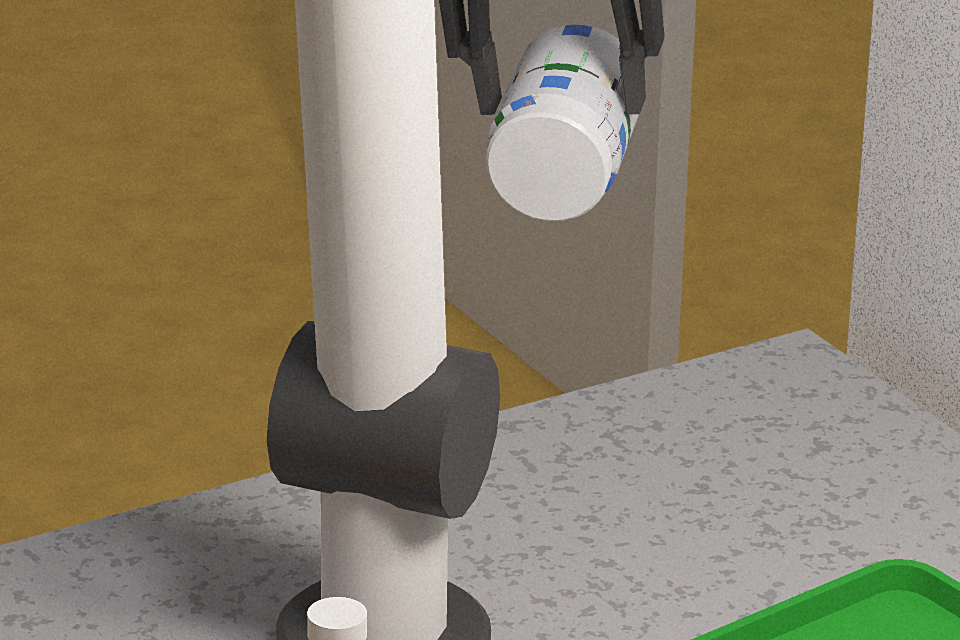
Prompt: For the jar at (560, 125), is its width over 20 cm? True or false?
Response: False.

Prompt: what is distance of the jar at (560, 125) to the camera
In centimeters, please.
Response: 204 cm.

